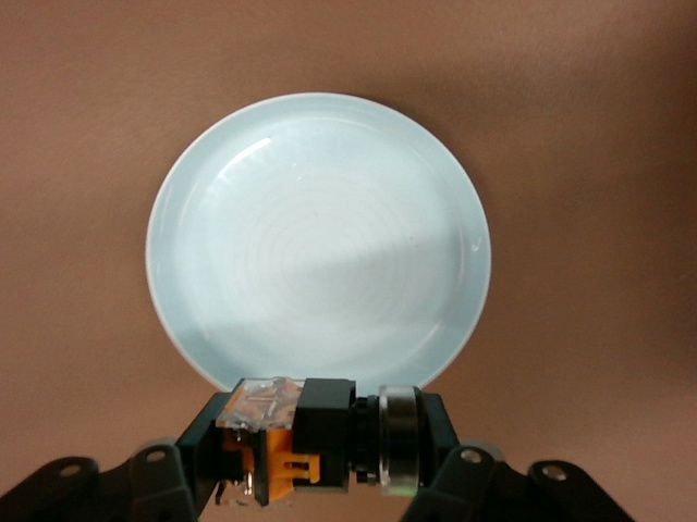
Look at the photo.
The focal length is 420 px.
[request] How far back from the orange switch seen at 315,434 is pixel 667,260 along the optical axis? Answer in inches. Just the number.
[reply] 5.1
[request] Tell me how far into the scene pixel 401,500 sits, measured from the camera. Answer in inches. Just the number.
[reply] 12.2
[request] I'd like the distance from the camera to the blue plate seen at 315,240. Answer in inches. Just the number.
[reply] 9.4
